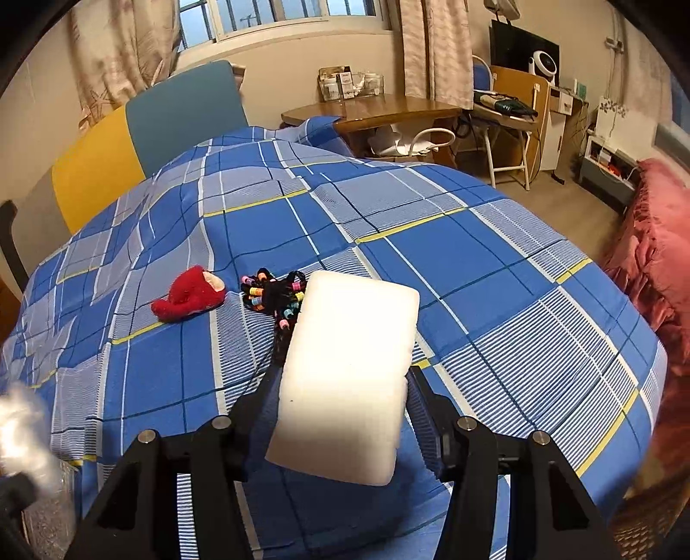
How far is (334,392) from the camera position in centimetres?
10.8

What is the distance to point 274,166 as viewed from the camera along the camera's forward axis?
487 millimetres

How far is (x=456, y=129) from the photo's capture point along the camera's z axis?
1113mm

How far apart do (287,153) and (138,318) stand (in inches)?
18.66

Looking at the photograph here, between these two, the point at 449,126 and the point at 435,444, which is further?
the point at 449,126

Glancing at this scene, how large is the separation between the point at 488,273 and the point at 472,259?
24 mm

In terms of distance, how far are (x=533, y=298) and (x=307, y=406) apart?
236 mm

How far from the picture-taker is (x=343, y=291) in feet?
0.419

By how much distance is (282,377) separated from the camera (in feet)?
0.373

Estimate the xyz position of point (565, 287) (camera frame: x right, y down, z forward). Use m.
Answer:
(0.244, -0.015, 0.215)

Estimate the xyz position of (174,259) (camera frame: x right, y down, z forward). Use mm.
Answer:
(-255, -64, 339)

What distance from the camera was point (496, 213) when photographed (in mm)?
306

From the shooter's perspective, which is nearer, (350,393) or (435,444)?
(435,444)

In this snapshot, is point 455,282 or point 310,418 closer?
point 310,418

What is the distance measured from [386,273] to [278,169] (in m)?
0.362

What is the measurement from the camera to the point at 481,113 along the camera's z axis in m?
0.961

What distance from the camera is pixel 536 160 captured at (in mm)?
1199

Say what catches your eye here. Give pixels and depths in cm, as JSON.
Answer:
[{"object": "white sponge block", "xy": [345, 370], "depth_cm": 11.1}]
